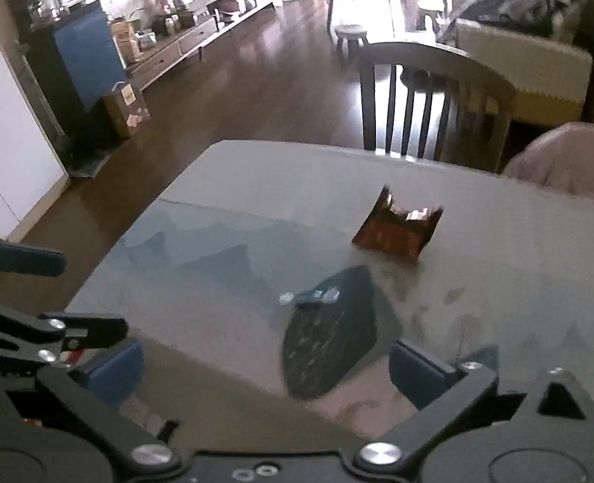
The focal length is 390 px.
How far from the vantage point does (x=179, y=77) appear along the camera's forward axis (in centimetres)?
279.1

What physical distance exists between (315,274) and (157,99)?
8.340 ft

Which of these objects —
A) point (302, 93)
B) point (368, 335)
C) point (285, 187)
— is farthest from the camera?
point (302, 93)

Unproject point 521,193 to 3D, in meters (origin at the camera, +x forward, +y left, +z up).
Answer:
(0.544, -0.357, 0.078)

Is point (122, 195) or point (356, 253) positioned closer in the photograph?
point (356, 253)

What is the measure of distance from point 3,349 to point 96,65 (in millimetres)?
2367

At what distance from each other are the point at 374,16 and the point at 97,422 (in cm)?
373.7

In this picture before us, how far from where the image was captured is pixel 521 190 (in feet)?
1.803

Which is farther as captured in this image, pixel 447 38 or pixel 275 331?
pixel 447 38

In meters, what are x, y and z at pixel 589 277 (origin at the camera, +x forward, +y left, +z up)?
(0.428, -0.409, -0.045)

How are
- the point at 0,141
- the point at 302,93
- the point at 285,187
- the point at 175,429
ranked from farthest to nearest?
the point at 302,93 > the point at 0,141 > the point at 285,187 > the point at 175,429

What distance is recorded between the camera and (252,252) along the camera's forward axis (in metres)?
0.525

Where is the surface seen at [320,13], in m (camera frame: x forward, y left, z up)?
(3.636, -0.285, 2.422)

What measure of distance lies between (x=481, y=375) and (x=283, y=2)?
4.918 m

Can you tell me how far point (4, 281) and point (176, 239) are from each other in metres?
1.629

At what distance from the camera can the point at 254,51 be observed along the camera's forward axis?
299.1cm

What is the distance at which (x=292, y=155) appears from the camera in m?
0.657

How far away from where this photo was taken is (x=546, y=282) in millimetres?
436

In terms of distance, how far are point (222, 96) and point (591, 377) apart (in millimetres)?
2566

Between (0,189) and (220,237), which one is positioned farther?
(0,189)

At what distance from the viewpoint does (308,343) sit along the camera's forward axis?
0.427 meters

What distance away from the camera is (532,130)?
1.732 metres

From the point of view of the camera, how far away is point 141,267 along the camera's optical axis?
1.733ft
